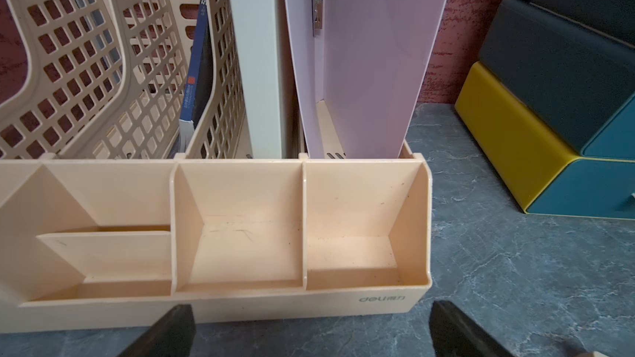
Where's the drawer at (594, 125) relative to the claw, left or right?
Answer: right
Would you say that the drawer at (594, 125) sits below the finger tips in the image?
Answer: no
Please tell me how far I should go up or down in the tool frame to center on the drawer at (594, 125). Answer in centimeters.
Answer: up 2.8
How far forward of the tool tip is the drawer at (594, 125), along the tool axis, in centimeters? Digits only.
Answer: 13.9
